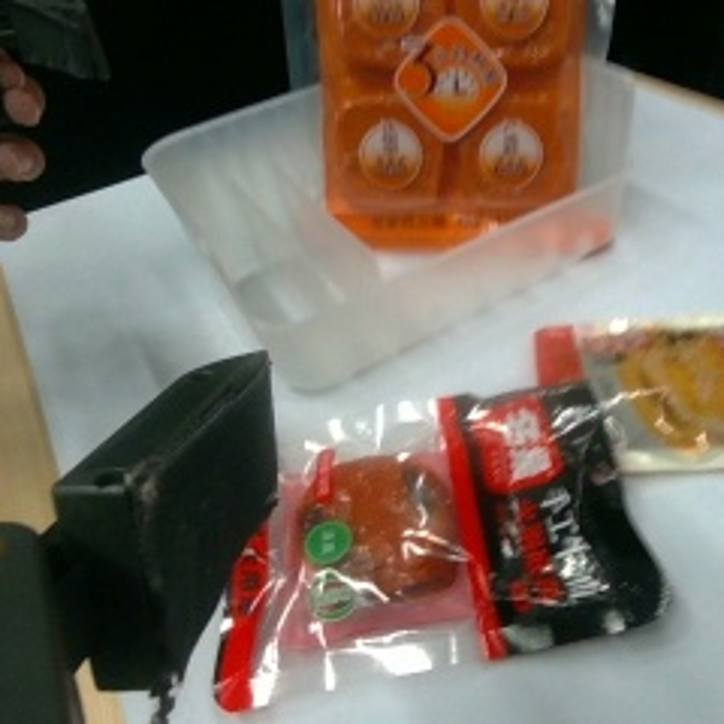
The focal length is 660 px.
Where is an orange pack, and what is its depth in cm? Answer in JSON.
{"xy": [447, 70], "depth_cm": 35.5}
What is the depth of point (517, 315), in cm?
35.2
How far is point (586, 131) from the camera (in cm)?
37.8
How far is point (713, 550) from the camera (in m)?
0.242
